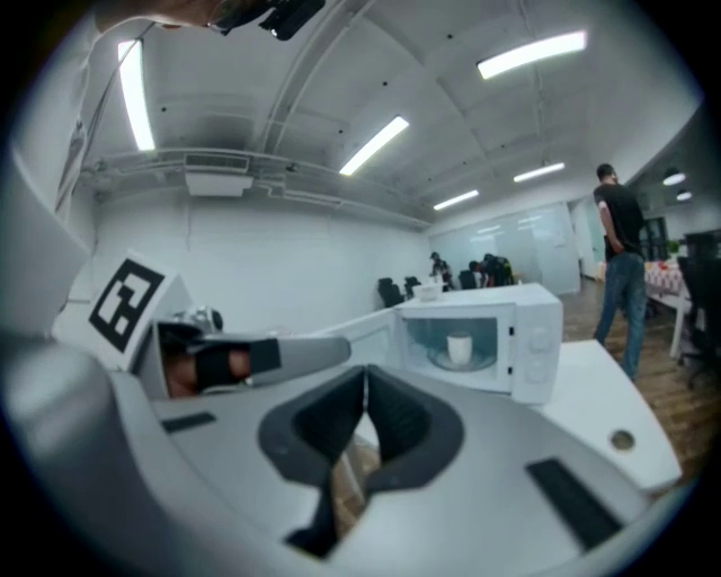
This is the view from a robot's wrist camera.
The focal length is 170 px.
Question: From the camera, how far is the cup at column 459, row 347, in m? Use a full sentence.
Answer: Seen from the camera, the cup at column 459, row 347 lies at a depth of 0.438 meters.

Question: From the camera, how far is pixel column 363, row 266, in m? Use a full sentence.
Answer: Seen from the camera, pixel column 363, row 266 lies at a depth of 3.940 meters.

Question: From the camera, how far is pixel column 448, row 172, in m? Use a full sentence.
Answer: Seen from the camera, pixel column 448, row 172 lies at a depth of 3.939 meters.

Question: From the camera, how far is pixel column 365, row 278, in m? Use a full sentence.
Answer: Seen from the camera, pixel column 365, row 278 lies at a depth of 3.926 meters.

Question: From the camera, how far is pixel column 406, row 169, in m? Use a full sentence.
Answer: Seen from the camera, pixel column 406, row 169 lies at a depth of 3.764 meters.

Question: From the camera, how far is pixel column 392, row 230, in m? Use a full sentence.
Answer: Seen from the camera, pixel column 392, row 230 lies at a depth of 4.811 meters.

